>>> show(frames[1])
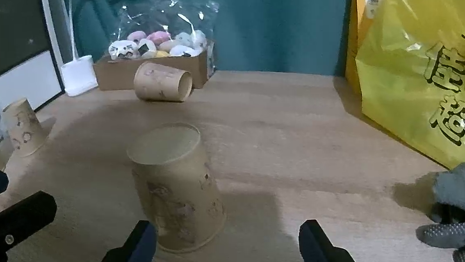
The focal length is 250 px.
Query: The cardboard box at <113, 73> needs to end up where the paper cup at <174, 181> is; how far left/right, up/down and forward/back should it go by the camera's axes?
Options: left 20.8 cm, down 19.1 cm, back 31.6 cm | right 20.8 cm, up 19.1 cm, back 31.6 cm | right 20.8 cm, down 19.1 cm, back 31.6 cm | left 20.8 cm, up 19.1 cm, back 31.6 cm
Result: right 20.8 cm, down 19.1 cm, back 31.6 cm
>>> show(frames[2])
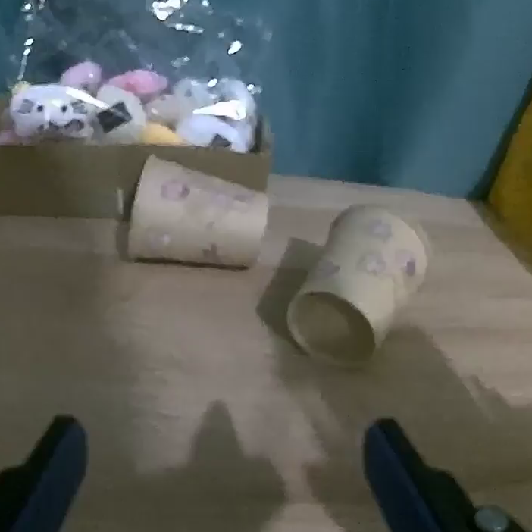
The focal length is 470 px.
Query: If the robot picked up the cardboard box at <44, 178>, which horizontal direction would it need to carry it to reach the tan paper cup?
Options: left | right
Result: right
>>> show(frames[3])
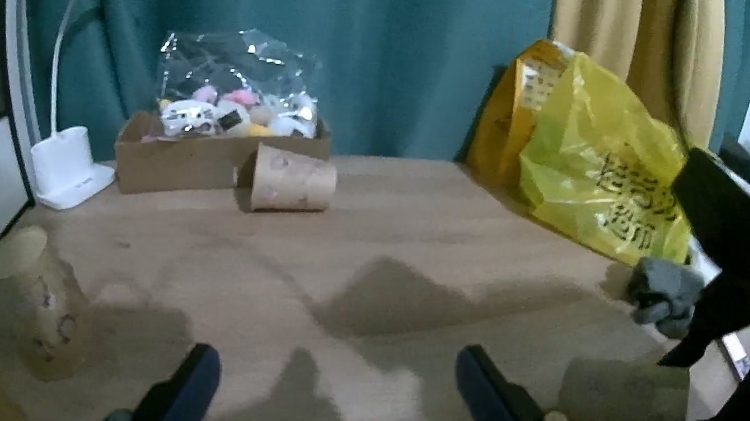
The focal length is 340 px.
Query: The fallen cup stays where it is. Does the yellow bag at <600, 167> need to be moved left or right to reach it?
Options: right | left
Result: left
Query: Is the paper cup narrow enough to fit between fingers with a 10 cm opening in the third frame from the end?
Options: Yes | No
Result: Yes
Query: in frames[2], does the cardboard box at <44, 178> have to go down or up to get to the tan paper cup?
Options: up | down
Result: down
